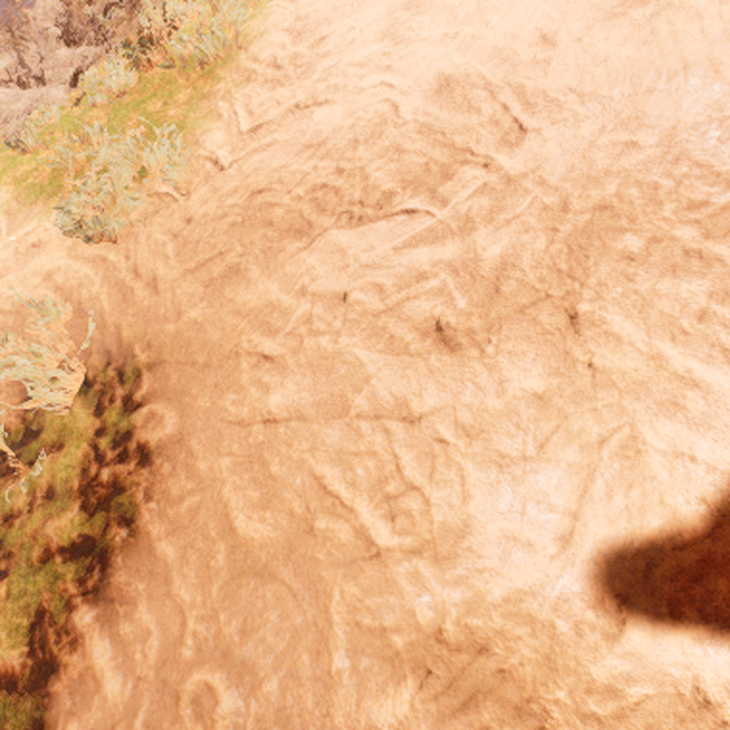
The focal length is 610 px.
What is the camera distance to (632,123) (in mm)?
2200

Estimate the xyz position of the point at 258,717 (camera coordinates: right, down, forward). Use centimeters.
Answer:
(-31, 97, 180)

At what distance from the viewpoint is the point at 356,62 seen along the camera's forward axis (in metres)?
2.88

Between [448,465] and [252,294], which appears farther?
[252,294]

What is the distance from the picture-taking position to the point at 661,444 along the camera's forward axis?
1.73 meters

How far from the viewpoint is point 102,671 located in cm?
199

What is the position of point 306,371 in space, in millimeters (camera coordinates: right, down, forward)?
(-221, 16, 2240)

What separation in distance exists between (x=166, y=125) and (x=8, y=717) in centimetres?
273

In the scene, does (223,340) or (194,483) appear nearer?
(194,483)

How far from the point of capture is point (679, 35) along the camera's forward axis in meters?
2.28

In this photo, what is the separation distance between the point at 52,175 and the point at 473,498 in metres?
3.06

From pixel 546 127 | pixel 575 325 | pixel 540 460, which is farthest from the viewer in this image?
pixel 546 127

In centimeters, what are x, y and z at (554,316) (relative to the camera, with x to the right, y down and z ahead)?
(58, -16, 199)

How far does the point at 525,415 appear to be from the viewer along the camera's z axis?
6.19ft

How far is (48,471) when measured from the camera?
245 centimetres

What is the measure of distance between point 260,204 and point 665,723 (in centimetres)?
220

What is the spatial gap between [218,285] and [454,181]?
1.07 m

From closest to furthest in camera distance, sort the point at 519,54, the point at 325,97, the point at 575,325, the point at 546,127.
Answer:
the point at 575,325 → the point at 546,127 → the point at 519,54 → the point at 325,97

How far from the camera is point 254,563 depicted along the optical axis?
199cm

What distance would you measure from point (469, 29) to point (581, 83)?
652 millimetres

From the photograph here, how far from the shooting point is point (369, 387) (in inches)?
82.8

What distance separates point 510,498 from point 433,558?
0.90 feet

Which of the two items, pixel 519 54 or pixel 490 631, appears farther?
pixel 519 54
